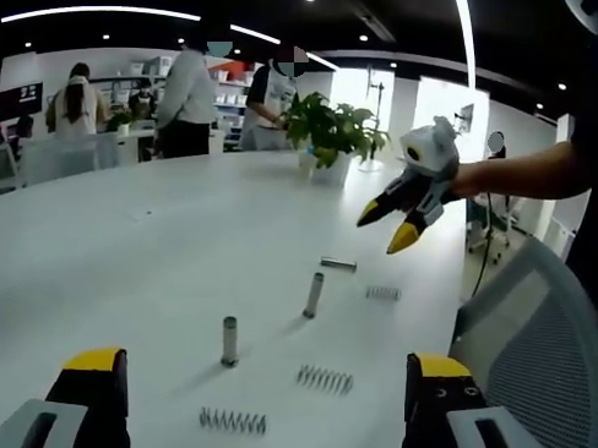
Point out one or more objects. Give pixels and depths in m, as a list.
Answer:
- plant (330,127): 0.845 m

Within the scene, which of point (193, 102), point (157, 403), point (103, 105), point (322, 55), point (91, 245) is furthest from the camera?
point (322, 55)

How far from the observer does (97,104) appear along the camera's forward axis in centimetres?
152.7

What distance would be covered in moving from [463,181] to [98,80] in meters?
5.216

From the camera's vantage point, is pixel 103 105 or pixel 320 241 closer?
pixel 320 241

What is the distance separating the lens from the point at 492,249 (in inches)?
115.32

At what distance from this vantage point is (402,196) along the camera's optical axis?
1.242 feet

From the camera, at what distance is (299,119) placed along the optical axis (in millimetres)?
894

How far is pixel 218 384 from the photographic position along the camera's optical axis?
0.189m

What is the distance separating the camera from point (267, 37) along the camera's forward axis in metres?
4.042

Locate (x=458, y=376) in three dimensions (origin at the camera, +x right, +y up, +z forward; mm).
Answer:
(65, -58, 75)

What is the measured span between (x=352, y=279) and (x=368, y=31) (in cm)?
516.0

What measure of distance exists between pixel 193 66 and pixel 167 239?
1.126 metres

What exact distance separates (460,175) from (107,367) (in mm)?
416

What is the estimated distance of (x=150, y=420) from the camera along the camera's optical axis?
136 millimetres

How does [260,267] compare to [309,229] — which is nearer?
[260,267]

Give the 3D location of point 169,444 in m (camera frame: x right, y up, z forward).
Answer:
(-0.092, -0.166, 0.122)

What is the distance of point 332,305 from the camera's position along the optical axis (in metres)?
0.323
